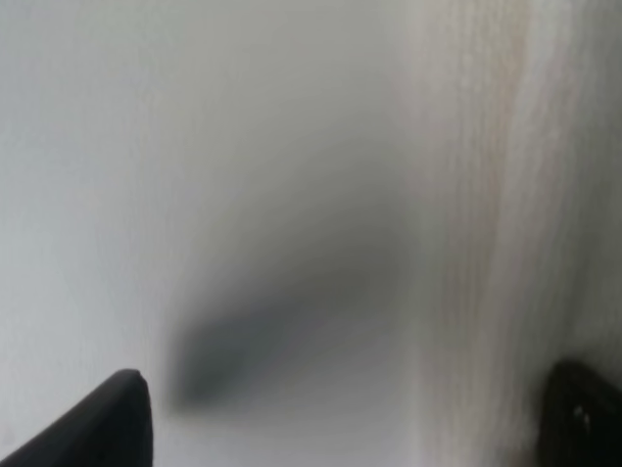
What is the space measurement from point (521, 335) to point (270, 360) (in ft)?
0.159

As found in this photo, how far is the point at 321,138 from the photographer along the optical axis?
11.4 centimetres

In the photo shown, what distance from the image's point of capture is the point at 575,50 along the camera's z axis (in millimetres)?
106

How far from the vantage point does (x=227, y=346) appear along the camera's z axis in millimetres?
123

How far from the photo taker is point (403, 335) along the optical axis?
0.397 ft

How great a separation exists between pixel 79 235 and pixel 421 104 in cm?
6.8

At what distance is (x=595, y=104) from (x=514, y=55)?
16 millimetres

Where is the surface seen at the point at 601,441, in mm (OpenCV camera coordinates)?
(46, 33, 98)

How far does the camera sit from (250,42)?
4.39 inches

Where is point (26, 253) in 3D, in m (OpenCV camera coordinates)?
(-0.054, 0.004, 0.120)

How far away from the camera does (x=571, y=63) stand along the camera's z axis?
0.106 metres

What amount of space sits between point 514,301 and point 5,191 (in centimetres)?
9.7

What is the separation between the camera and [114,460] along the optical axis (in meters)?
0.104

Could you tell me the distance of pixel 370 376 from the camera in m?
0.123

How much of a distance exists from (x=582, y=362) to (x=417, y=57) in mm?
63

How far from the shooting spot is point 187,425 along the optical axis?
0.126m

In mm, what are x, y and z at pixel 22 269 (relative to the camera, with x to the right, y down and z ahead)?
(-55, 7, 120)
